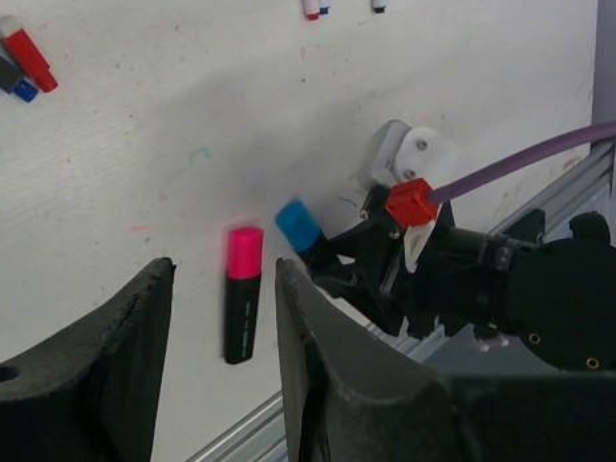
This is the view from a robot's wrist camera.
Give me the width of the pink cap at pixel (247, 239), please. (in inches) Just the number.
1.0
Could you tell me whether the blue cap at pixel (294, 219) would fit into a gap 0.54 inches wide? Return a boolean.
False
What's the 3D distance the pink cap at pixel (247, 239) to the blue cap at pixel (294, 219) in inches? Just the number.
1.8
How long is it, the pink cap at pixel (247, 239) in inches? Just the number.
1.4
